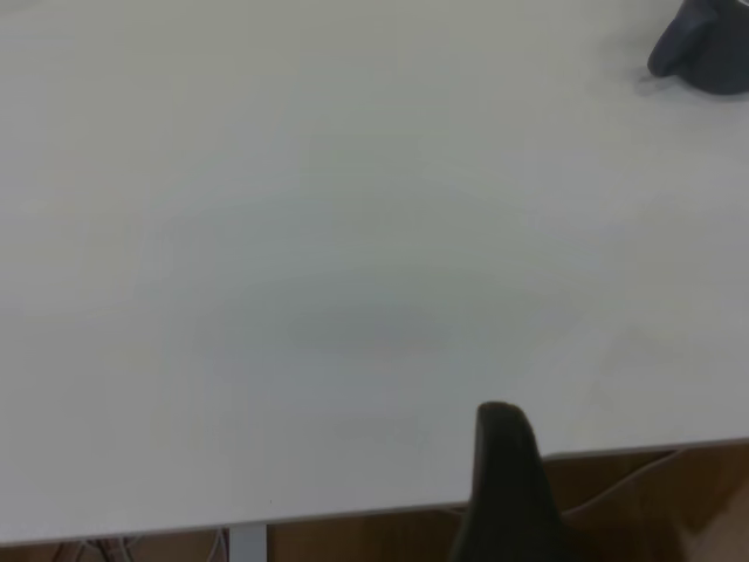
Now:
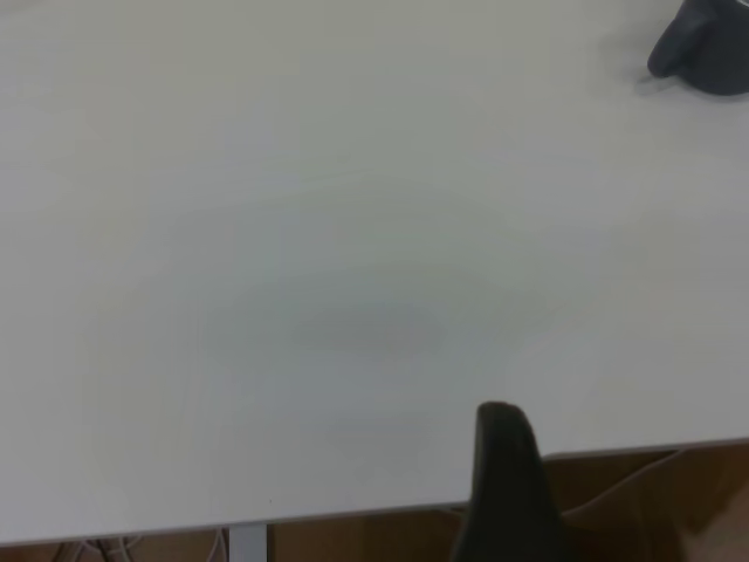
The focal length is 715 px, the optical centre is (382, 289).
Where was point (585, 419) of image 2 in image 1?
[586, 419]
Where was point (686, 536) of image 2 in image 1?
[685, 535]
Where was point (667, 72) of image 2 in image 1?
[667, 71]
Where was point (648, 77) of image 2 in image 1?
[649, 77]
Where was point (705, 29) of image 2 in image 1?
[705, 29]
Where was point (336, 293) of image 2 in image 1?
[336, 293]
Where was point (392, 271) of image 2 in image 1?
[392, 270]
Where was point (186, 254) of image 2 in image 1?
[186, 254]
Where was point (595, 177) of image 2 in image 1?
[595, 177]
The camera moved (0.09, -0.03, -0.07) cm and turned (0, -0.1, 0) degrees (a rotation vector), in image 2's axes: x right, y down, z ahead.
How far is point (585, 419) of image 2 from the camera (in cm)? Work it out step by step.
Match in image 1: (586, 419)
Lens distortion: small
With the camera's turn undone = (586, 419) rotated by (0, 0.1, 0) degrees = (587, 419)
Parallax in x = 587 - 585 = 2 px, too small to triangulate
Estimated depth ≈ 48.1 cm
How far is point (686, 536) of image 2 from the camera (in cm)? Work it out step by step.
Match in image 1: (685, 535)
Lens distortion: small
With the camera's turn undone = (685, 535) rotated by (0, 0.1, 0) degrees = (686, 535)
Parallax in y = 535 - 536 = -1 px, too small to triangulate
Estimated depth ≈ 126.1 cm
